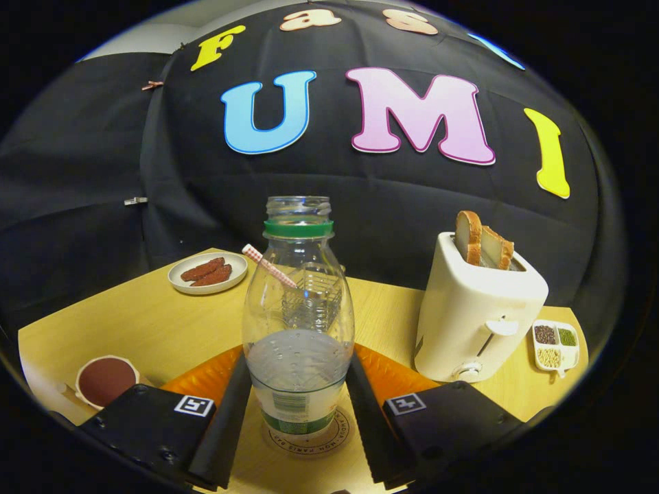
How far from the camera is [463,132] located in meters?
0.387

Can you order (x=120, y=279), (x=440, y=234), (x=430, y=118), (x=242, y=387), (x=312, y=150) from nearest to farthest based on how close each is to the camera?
(x=242, y=387)
(x=440, y=234)
(x=430, y=118)
(x=312, y=150)
(x=120, y=279)

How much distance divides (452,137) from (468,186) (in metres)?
0.135

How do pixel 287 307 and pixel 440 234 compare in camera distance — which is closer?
pixel 287 307

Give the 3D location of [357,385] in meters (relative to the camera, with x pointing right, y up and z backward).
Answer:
(0.017, -0.080, -0.093)

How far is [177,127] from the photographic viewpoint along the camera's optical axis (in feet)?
2.075

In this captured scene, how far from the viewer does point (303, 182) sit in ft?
1.824

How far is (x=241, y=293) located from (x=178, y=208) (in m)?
0.591

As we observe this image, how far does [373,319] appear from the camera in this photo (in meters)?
0.345

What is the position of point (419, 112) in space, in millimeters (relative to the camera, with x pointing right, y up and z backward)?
(224, 360, -404)

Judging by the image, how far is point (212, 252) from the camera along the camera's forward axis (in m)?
0.695

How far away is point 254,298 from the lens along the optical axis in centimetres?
9.7

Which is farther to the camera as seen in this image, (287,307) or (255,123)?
(255,123)

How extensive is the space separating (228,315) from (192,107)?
873 mm

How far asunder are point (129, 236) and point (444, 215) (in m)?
1.146

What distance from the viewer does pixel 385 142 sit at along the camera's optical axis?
0.458m

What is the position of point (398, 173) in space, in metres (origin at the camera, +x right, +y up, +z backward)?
(0.161, 0.191, -0.475)

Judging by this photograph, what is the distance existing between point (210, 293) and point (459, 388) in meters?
0.478

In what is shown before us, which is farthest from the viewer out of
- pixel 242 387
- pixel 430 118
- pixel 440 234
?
pixel 430 118

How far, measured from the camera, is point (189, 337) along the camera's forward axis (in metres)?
0.284

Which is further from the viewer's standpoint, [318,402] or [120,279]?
[120,279]

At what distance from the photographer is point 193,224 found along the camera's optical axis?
29.25 inches

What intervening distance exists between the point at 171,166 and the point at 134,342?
0.811 meters
